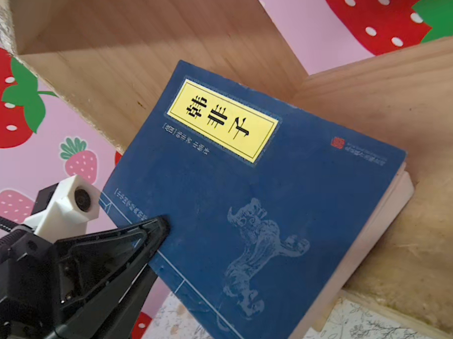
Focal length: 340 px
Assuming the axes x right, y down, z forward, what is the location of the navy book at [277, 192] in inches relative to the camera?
(1.3, 0.2, 7.4)
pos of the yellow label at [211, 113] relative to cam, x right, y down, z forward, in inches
(-0.3, -1.8, 9.3)
